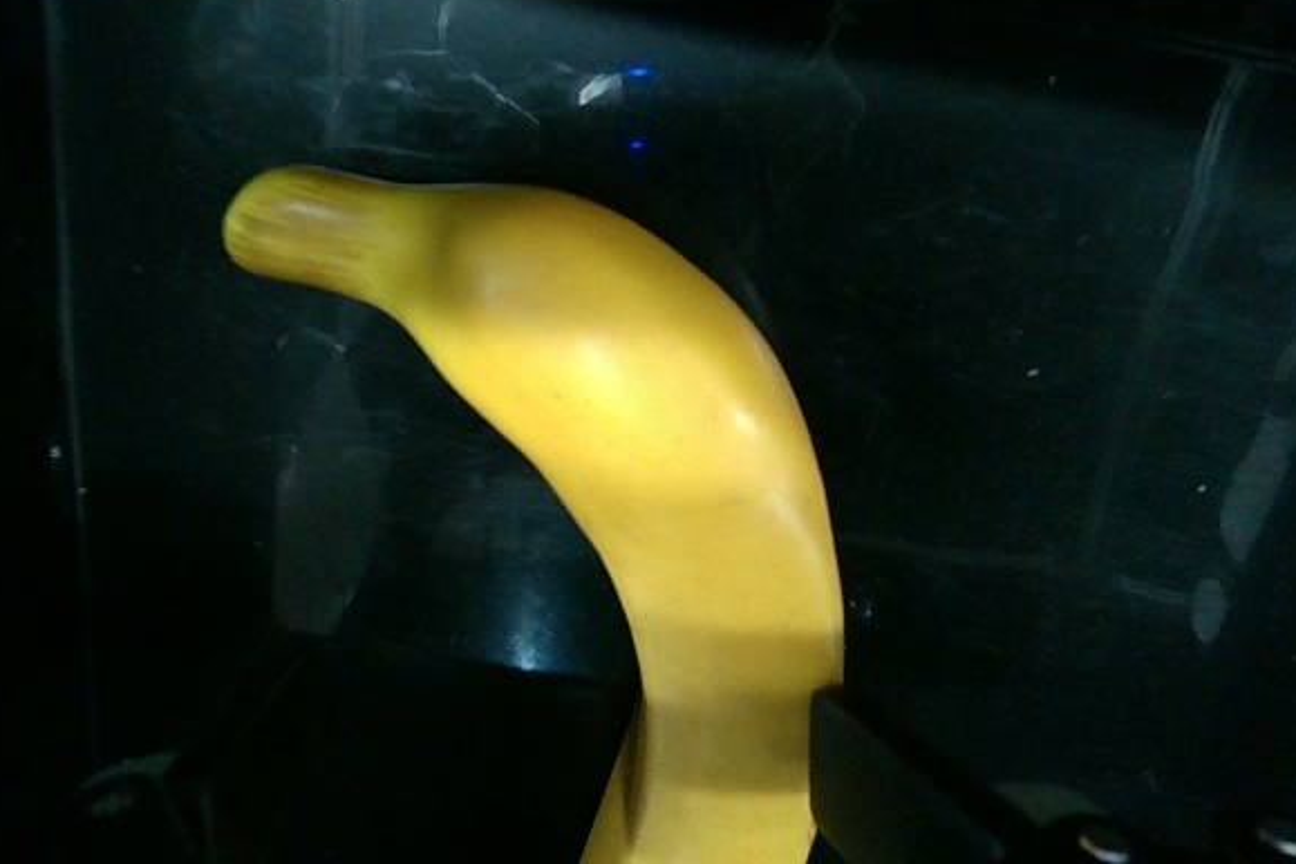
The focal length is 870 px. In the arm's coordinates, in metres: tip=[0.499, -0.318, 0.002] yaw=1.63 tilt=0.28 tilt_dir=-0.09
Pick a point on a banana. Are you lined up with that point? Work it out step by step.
Banana: pixel (630, 419)
Spot straight below the gripper: (585, 638)
Offset right in the image ≈ 0.012 m
Offset up in the image ≈ 0.066 m
Image right, in the arm's axes = (cos(yaw), sin(yaw)) = (cos(1.63), sin(1.63)) = (-0.059, 0.998)
Image up, in the arm's axes = (-sin(yaw), cos(yaw)) = (-0.998, -0.059)
Move = offset right × image right + offset up × image up = 0.012 × (-0.059, 0.998) + 0.066 × (-0.998, -0.059) = (-0.067, 0.008) m
Target = tip + move = (0.499, -0.318) + (-0.067, 0.008) = (0.432, -0.310) m
Distance to move = √((-0.067)² + 0.008²) = 0.067 m
Lined up (within 0.02 m)? 0.067 ≥ 0.02, so no
